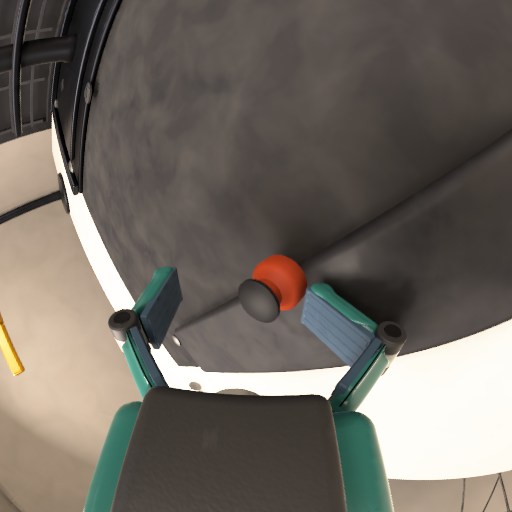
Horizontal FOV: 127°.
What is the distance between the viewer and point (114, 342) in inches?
59.11

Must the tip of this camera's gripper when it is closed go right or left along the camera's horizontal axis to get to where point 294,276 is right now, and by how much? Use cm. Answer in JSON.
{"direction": "right", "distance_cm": 2.2}

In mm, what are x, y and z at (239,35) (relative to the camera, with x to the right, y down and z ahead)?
(-10, -135, 96)

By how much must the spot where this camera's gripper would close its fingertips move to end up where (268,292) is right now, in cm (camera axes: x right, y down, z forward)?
(0.8, -0.2, -2.6)

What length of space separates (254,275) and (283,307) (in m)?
0.024

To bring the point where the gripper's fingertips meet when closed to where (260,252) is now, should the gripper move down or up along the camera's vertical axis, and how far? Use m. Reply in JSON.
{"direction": "up", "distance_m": 0.022}

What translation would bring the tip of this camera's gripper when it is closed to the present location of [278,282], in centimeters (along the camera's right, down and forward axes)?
(1.4, -0.5, -1.6)

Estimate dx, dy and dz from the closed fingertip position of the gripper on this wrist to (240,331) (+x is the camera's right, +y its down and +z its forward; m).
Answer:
(-0.011, 0.045, 0.055)

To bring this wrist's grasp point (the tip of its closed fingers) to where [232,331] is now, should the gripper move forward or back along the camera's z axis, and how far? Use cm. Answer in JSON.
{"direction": "forward", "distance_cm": 6.3}

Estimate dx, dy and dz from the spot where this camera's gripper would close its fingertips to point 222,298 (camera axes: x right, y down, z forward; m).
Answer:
(-0.029, 0.020, 0.077)

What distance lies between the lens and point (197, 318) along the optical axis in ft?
0.788

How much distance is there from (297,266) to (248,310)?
0.036 m

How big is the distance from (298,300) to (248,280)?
0.100 feet

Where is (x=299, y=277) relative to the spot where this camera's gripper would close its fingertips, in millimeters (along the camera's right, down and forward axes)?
(25, -8, -14)

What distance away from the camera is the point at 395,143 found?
0.081 m

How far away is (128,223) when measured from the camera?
0.960 ft

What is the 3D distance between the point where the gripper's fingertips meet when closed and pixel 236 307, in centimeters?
5.0

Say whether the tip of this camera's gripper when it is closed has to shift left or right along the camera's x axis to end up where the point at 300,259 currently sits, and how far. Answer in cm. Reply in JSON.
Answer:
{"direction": "right", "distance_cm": 2.9}

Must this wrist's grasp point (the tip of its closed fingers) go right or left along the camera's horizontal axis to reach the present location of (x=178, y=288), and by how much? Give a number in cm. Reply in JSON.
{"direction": "left", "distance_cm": 4.5}

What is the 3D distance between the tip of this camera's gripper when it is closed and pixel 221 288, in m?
0.077
